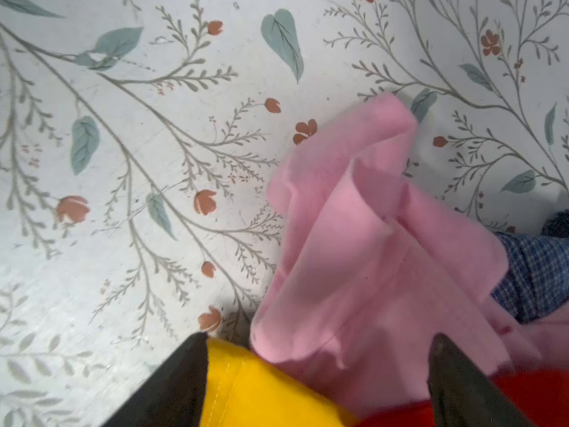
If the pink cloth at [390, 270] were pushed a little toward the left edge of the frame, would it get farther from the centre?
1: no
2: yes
1: no
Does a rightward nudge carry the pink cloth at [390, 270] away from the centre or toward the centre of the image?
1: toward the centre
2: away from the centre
2: away from the centre
